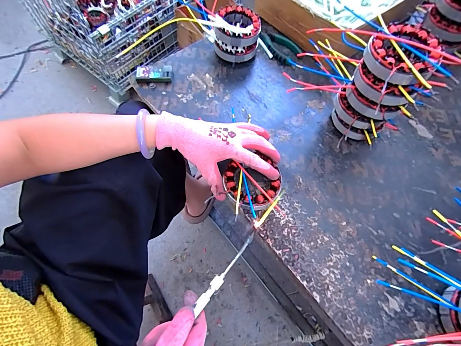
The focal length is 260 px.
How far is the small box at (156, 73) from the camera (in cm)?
49.7
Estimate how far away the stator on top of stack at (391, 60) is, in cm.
33.7
